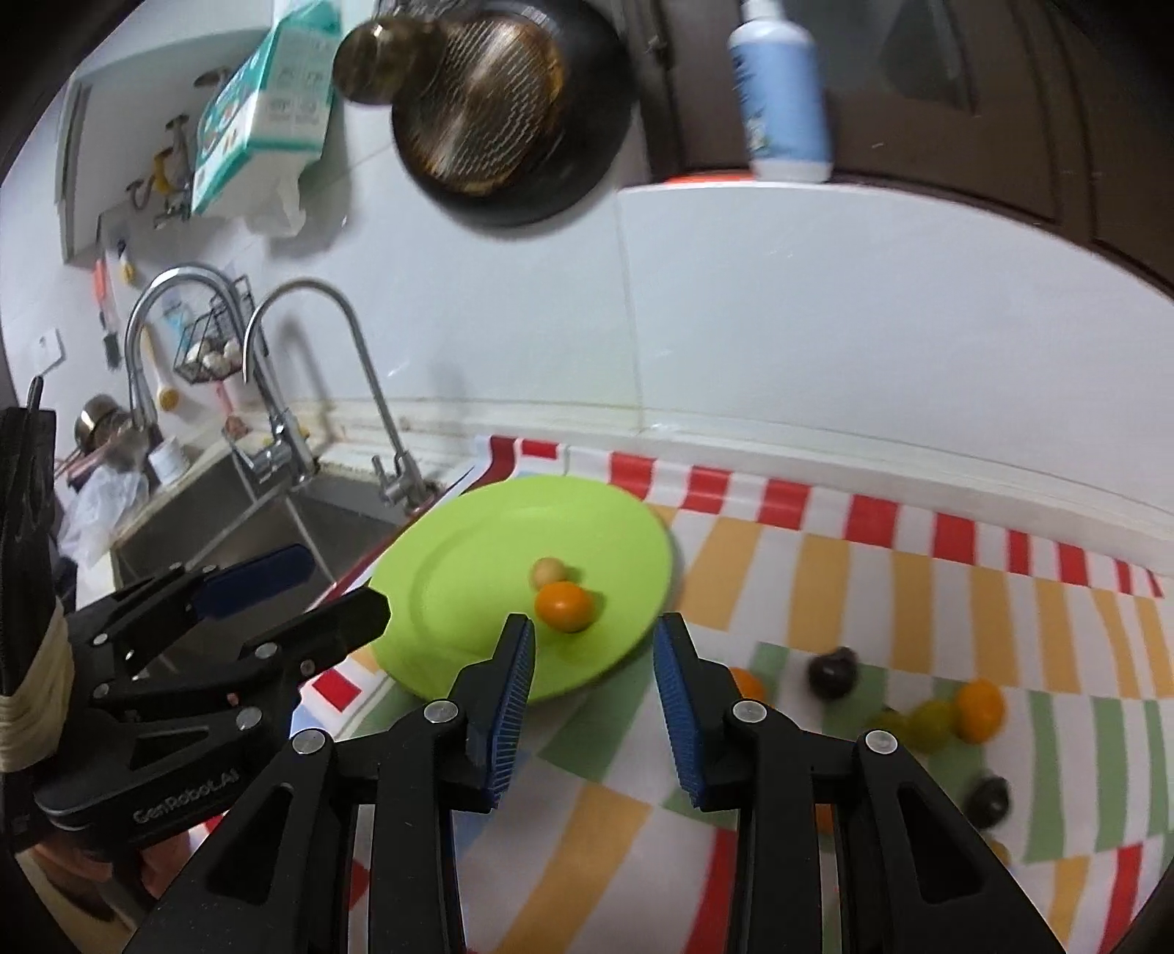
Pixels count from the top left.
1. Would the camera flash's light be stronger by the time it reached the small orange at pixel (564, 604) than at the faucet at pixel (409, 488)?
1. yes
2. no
1
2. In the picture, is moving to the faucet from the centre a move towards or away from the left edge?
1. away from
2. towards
2
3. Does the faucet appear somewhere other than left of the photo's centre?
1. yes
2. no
2
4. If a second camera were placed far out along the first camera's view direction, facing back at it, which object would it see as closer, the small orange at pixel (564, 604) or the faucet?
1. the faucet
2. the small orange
1
